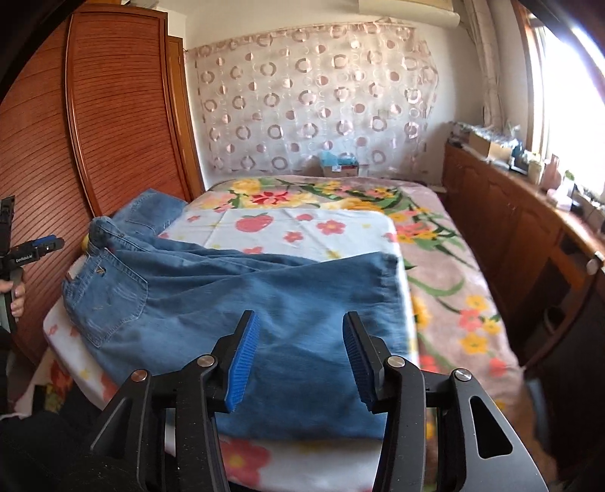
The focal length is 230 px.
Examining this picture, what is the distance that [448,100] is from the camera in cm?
164.5

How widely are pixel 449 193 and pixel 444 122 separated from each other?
0.727 meters

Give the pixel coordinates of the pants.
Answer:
(235,303)

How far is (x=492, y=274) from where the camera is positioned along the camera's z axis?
1199 millimetres

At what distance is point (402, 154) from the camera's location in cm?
212.2

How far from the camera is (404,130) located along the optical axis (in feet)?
6.439

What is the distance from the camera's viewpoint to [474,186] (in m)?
1.441

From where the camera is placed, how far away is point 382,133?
2046mm

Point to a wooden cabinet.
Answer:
[529,227]

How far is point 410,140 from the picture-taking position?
6.592 feet

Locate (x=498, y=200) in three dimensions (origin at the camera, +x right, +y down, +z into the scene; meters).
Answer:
(1.217, -0.391, 1.115)

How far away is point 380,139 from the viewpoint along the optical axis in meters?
2.092

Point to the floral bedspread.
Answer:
[435,246]

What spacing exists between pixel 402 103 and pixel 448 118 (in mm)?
486

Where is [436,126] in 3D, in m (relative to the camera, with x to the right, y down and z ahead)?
(1.299, -1.330, 1.844)

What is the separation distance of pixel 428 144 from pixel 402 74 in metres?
0.751
